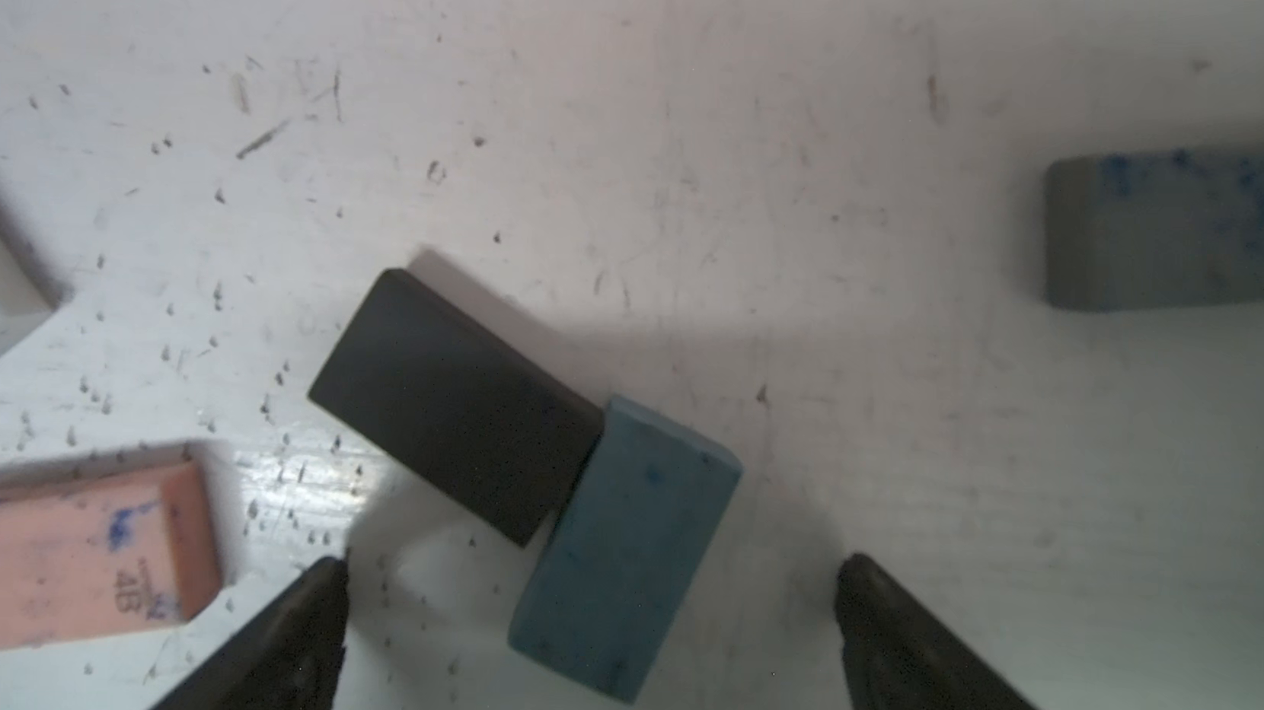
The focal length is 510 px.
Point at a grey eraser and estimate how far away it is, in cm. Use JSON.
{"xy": [1173, 236], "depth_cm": 8.5}
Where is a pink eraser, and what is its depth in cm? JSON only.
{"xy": [57, 568], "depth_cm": 8.7}
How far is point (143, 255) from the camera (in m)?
0.093
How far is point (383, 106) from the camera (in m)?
0.092
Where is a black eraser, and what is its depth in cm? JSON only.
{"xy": [453, 402], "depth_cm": 8.8}
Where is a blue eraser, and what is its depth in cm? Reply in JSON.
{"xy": [619, 552], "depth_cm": 8.8}
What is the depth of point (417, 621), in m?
0.098
